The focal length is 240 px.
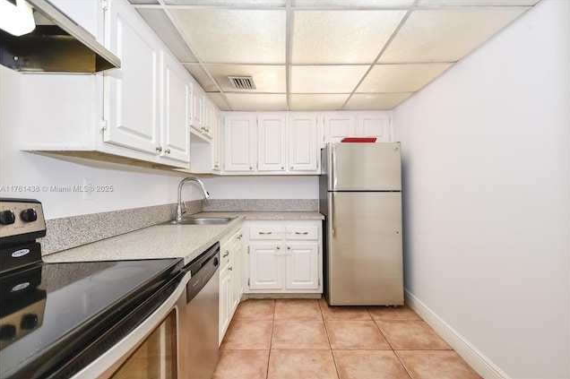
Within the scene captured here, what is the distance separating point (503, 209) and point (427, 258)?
946 millimetres

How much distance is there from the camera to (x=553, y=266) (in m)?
1.20

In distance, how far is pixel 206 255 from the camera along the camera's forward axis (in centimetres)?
141

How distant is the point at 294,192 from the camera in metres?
3.26

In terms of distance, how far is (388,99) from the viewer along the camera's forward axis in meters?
2.65

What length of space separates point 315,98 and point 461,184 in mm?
1555

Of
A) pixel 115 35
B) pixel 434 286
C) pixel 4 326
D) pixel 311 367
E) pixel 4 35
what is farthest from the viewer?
pixel 434 286

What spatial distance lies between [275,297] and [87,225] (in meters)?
1.97

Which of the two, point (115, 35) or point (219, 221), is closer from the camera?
point (115, 35)

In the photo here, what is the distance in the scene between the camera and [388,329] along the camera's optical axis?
2.15 meters

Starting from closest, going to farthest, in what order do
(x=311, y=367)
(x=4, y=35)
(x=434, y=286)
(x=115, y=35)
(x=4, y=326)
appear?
(x=4, y=326), (x=4, y=35), (x=115, y=35), (x=311, y=367), (x=434, y=286)

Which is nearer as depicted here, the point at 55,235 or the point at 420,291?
the point at 55,235

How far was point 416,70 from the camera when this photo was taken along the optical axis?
2.02m

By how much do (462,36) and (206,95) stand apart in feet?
6.99

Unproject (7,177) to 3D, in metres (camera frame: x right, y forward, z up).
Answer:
(-1.14, 1.00, 0.05)

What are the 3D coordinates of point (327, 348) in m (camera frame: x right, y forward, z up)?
(0.33, 1.89, -1.23)

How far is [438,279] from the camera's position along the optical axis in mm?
2107

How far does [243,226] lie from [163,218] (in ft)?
2.62

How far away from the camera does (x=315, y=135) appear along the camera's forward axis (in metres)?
3.02

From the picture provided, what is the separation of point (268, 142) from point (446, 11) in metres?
2.03

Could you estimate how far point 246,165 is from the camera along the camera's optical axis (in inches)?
118

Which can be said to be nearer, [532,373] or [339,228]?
[532,373]

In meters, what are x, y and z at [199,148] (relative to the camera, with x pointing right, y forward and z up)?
(-0.91, 2.59, 0.44)
